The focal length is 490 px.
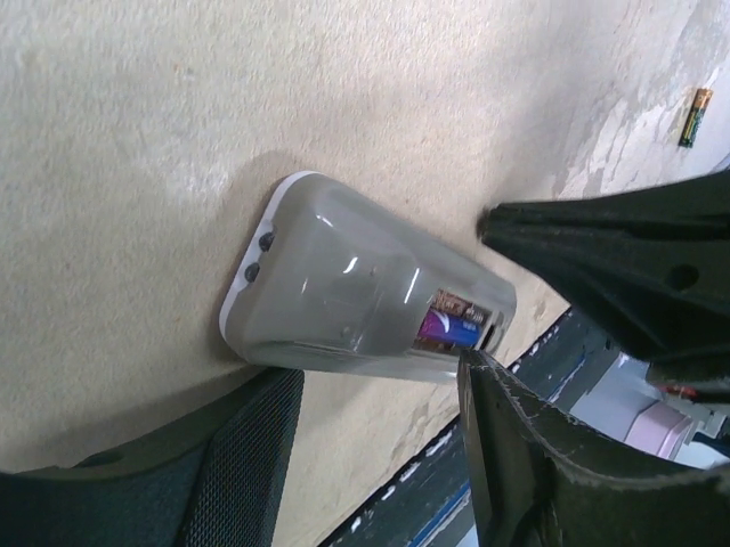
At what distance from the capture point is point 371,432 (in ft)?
0.65

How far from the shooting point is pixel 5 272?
9.2 cm

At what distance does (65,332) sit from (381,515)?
17.5cm

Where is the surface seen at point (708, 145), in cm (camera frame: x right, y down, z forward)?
(32.4, -12.1, 43.1)

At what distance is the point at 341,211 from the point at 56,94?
62mm

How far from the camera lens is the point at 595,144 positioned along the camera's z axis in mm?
249

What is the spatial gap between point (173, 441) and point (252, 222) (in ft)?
0.18

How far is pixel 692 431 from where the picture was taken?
2.653ft

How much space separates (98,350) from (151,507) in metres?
0.06

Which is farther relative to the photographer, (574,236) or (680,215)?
(574,236)

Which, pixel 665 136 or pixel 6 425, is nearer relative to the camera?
pixel 6 425

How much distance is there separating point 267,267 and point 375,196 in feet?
0.15

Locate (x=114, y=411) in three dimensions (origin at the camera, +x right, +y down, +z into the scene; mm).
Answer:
(-57, 32, 117)

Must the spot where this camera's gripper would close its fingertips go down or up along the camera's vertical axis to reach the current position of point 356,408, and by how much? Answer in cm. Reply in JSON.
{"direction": "down", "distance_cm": 2.5}

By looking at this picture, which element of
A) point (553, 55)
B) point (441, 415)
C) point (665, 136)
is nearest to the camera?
point (553, 55)

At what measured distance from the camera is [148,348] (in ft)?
0.38

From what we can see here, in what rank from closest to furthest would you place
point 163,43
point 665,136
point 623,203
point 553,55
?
1. point 163,43
2. point 623,203
3. point 553,55
4. point 665,136

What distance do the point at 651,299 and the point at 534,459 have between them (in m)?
0.10

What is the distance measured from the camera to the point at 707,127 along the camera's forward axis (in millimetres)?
402

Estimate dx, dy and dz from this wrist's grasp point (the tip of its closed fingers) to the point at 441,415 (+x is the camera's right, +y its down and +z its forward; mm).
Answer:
(32, 45, 92)

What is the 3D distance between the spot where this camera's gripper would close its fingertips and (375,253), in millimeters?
34

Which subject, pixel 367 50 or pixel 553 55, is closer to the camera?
pixel 367 50

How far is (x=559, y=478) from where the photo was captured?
2.52 inches

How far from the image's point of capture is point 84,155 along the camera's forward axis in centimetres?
9.4

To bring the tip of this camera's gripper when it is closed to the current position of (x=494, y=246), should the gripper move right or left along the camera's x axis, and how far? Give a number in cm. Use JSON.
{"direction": "right", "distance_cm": 4.5}

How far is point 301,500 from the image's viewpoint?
18.3 centimetres

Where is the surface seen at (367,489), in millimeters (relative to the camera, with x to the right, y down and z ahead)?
(2, 95, 215)
